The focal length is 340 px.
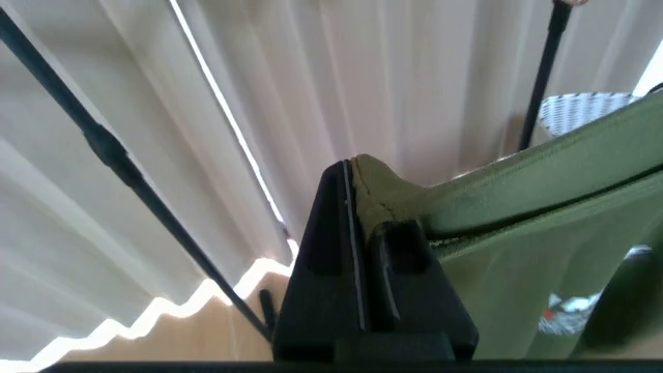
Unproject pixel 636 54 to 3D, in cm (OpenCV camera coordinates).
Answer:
(107.4, -45.2, 114.5)

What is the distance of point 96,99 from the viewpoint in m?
0.670

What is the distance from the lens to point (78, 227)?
87.4 centimetres

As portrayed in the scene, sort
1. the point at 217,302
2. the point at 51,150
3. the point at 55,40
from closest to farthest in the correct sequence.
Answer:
the point at 55,40, the point at 51,150, the point at 217,302

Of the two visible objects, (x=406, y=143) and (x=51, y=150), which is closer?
(x=51, y=150)

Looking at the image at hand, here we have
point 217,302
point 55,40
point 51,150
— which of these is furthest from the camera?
point 217,302

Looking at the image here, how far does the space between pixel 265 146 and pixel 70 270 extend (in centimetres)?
66.4

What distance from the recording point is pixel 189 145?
816mm

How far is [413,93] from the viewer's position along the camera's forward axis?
37.83 inches

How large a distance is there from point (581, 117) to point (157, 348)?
1.513 meters

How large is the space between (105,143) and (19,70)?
368 millimetres

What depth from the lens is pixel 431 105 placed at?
3.310 feet

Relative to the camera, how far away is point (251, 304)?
3.828 ft

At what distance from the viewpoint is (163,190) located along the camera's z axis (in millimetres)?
877

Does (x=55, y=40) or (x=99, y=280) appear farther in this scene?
(x=99, y=280)

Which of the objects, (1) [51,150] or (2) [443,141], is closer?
(1) [51,150]

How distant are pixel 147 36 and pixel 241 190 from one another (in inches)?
17.89

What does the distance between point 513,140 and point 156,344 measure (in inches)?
57.41

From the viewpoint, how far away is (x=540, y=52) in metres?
1.001

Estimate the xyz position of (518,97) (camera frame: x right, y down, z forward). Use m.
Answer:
(0.637, -0.289, 1.100)

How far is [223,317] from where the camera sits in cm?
116.4

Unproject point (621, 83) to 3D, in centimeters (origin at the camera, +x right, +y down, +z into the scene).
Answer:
(109.6, -37.8, 122.8)

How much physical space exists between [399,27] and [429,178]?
572mm
